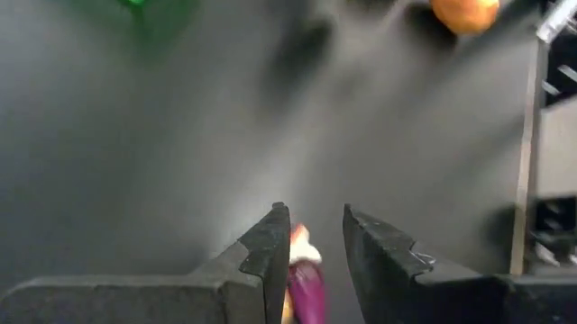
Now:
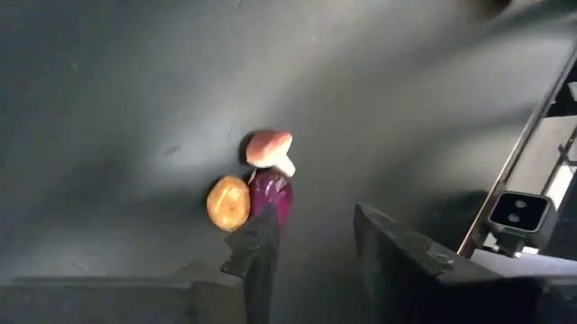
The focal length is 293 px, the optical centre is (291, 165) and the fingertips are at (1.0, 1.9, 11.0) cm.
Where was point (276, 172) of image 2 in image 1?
[304, 260]
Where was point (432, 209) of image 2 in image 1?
[472, 236]
